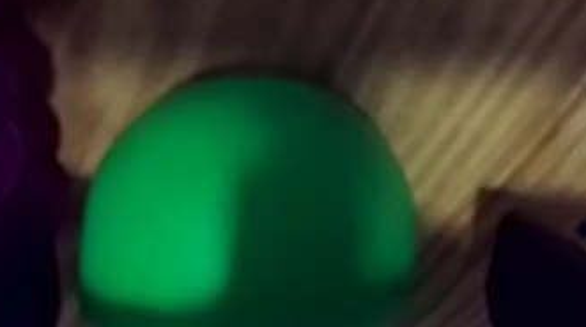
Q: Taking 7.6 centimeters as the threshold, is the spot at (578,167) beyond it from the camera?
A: Yes.
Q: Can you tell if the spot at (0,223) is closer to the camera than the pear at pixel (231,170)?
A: No.
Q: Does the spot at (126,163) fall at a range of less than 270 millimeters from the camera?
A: Yes.
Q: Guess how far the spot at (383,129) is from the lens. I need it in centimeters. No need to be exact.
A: About 16 centimeters.
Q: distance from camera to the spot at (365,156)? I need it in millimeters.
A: About 119 millimeters.
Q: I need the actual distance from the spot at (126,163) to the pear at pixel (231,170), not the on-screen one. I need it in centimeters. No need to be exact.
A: About 2 centimeters.
